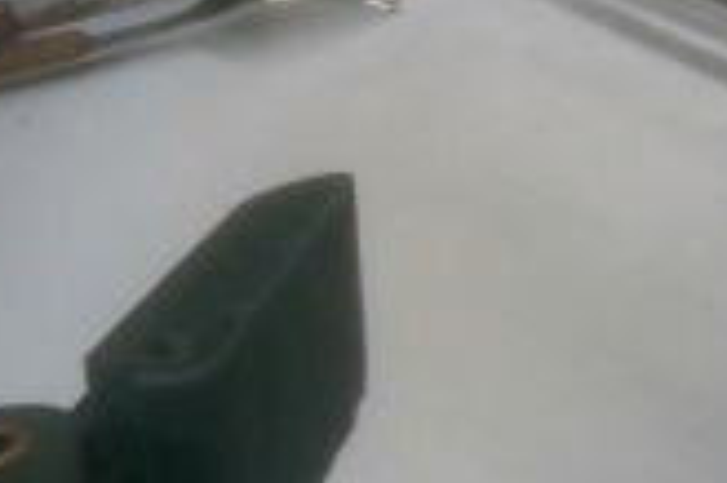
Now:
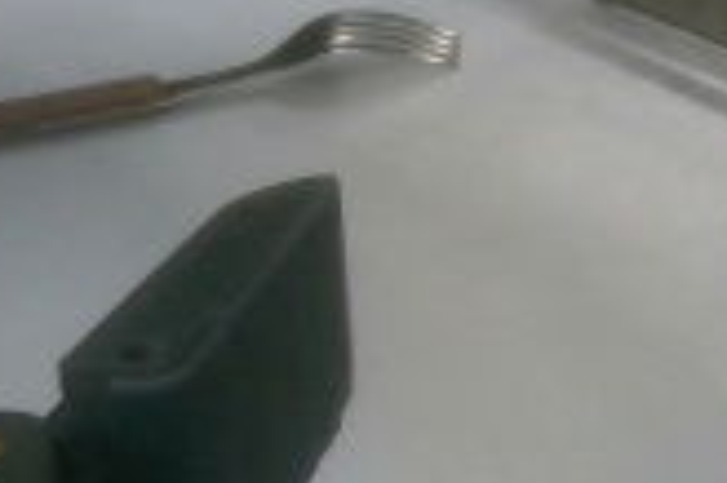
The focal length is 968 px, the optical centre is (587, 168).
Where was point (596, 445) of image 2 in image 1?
[534, 423]
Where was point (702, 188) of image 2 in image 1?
[651, 141]
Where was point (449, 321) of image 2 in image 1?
[384, 291]
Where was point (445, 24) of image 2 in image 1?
out of view
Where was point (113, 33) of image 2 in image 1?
out of view
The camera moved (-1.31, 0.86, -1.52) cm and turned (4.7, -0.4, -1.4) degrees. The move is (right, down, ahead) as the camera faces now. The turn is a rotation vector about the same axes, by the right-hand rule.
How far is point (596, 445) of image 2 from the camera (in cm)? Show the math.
Match in image 1: (534, 423)
Lens distortion: small
Without the rotation = (534, 423) rotated by (-4.7, 0.4, 1.4) degrees = (532, 509)
Shift in x = 532 − 596 = -64 px
Pixels from centre = 532 − 587 = -55 px
Depth = (focal length × move right − pixels from centre × move ahead) ÷ shift = (968 × (-1.31) − (-55) × (-1.52)) ÷ (-64) = (-1268.08 − 83.6) ÷ (-64) = -1351.68 ÷ (-64) = 21.1 cm
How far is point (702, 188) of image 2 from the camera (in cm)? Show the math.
Match in image 1: (651, 141)
Lens distortion: small
Without the rotation = (651, 141) rotated by (-4.7, 0.4, 1.4) degrees = (658, 222)
Shift in x = 658 − 702 = -44 px
Pixels from centre = 658 − 587 = 71 px
Depth = (focal length × move right − pixels from centre × move ahead) ÷ shift = (968 × (-1.31) − 71 × (-1.52)) ÷ (-44) = (-1268.08 − (-107.92)) ÷ (-44) = -1160.16 ÷ (-44) = 26.4 cm
